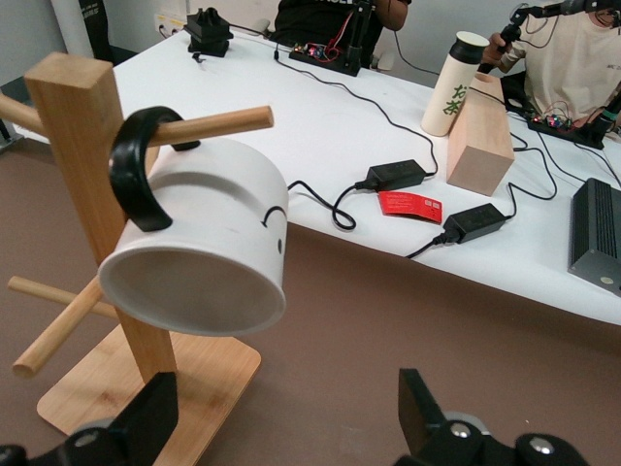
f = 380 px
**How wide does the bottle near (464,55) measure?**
65 millimeters.

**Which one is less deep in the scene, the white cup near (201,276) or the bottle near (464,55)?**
The white cup.

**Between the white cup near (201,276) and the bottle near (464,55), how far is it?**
768 millimeters.

